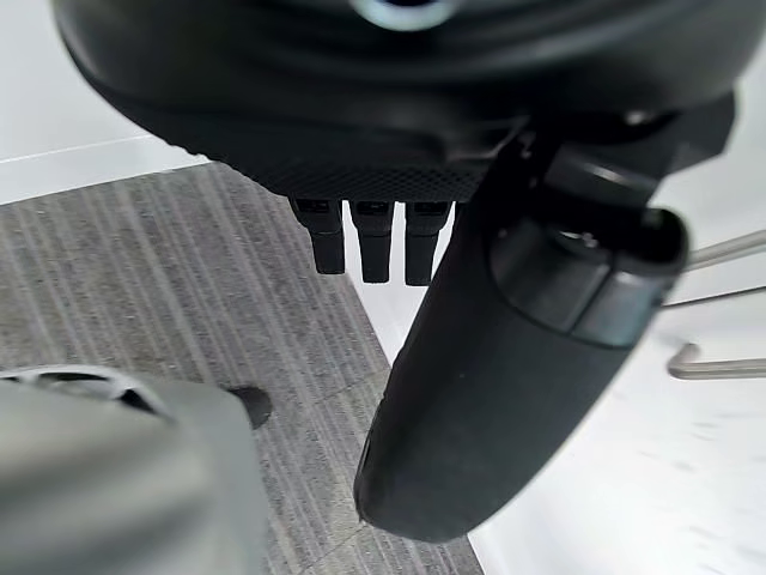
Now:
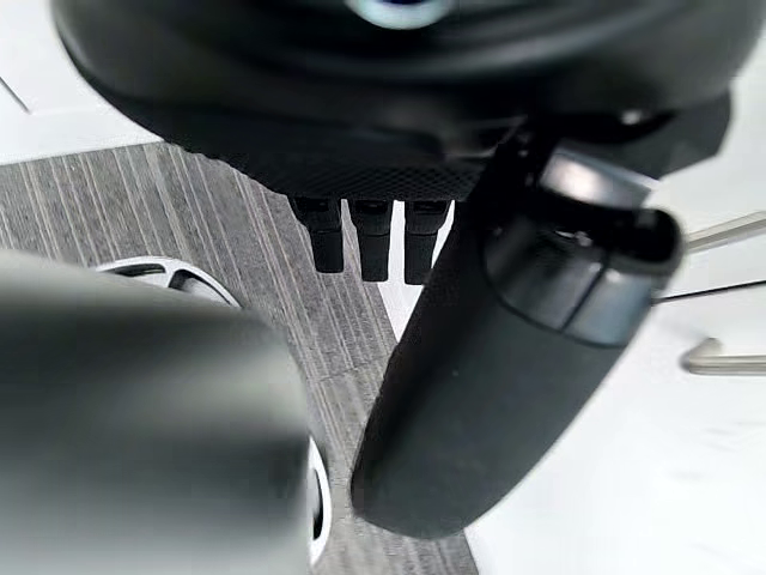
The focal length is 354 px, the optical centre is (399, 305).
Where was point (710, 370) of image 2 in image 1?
[693, 375]
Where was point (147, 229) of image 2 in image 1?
[124, 267]
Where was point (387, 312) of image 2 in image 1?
[374, 329]
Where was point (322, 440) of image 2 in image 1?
[320, 462]
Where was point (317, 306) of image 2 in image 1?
[305, 329]
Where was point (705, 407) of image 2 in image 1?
[690, 407]
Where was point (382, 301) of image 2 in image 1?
[369, 319]
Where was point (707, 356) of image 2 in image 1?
[689, 362]
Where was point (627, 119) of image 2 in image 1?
on the gripper
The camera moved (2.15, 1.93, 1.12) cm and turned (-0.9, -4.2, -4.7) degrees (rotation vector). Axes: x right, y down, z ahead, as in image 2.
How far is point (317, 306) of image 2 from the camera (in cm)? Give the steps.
In image 1: (305, 329)
Lens distortion: small
With the camera's turn undone = (305, 329) rotated by (0.9, 4.2, 4.7) degrees = (331, 316)
Disparity in x = 331 - 317 = 14 px
Pixels from centre = 331 - 399 = -68 px
Depth = (focal length * move right - pixels from centre * move ahead) / disparity = (354 * 2.15 - (-68) * 1.12) / 14 = (761.1 - (-76.16)) / 14 = 837.26 / 14 = 59.8 cm
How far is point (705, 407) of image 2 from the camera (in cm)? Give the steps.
In image 1: (690, 407)
Lens distortion: small
With the camera's turn undone = (690, 407) rotated by (0.9, 4.2, 4.7) degrees = (725, 433)
Disparity in y = 433 - 407 = 26 px
Pixels from centre = 433 - 305 = 128 px
Depth = (focal length * move down - pixels from centre * move ahead) / disparity = (354 * 1.93 - 128 * 1.12) / 26 = (683.22 - 143.36) / 26 = 539.86 / 26 = 20.8 cm
